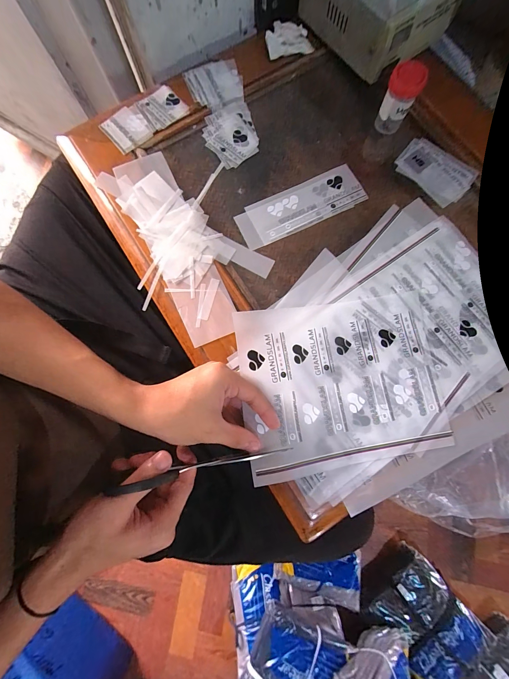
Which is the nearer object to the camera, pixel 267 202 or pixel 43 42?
pixel 267 202

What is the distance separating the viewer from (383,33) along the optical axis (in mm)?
347

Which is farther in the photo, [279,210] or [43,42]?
[43,42]

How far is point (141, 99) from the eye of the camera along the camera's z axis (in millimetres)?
426

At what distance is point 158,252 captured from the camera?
1.248ft

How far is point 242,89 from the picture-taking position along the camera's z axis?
420mm

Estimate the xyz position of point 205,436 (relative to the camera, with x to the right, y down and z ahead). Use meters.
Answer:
(-0.046, 0.091, 0.269)

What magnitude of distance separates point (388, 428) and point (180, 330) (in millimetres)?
279

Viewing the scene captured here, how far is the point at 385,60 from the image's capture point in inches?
14.68

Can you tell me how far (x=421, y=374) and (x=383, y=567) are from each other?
2.428 ft

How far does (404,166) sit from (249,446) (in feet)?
1.379

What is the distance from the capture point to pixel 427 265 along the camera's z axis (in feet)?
1.216

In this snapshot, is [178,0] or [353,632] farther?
[353,632]

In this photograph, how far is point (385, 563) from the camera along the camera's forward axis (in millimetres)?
783

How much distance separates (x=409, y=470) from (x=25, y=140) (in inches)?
59.22

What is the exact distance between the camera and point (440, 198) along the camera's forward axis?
0.384 metres

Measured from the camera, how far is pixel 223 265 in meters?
0.380

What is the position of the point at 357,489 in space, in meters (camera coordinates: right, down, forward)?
(0.116, 0.169, 0.321)

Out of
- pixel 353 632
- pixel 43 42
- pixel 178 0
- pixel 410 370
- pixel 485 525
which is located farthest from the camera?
pixel 485 525

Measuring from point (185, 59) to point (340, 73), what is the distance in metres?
0.242

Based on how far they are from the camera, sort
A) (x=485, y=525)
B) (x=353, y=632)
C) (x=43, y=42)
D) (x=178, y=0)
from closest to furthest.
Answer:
(x=178, y=0), (x=43, y=42), (x=353, y=632), (x=485, y=525)

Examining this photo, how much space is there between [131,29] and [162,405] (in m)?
0.522

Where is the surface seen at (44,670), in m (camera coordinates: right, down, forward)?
(-0.454, 0.717, 0.618)
